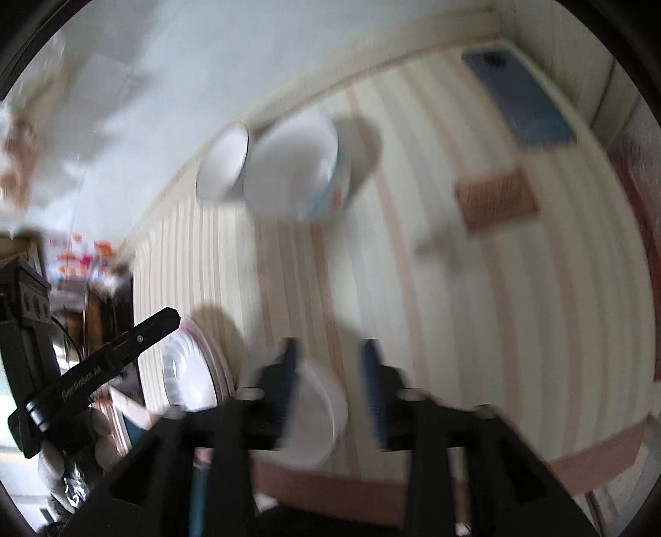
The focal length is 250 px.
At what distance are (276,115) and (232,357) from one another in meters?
0.374

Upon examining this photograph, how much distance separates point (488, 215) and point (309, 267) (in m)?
0.198

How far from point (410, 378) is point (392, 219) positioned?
0.157 m

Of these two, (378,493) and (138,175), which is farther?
(138,175)

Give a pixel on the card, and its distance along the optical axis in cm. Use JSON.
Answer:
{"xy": [496, 198], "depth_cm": 19.2}

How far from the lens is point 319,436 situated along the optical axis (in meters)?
0.263

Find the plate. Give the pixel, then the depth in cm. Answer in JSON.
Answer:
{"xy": [186, 372], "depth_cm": 37.6}

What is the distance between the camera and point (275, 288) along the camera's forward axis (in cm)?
31.3

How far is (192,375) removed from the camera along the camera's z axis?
1.208 ft

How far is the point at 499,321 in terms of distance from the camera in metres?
0.187

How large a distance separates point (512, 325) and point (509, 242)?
74mm

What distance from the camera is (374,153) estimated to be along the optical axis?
0.256 m

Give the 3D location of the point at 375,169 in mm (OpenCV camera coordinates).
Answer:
(50, -118, 255)

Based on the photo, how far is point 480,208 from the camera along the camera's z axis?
200mm

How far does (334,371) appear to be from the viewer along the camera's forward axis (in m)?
0.266

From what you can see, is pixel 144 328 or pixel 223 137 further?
pixel 223 137

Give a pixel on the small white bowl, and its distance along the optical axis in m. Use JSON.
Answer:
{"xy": [318, 417], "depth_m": 0.267}

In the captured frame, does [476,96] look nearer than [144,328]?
No

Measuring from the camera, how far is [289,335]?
0.298 m

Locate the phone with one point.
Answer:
(521, 99)

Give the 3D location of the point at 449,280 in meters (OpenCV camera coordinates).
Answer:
(0.109, 0.002, 0.213)
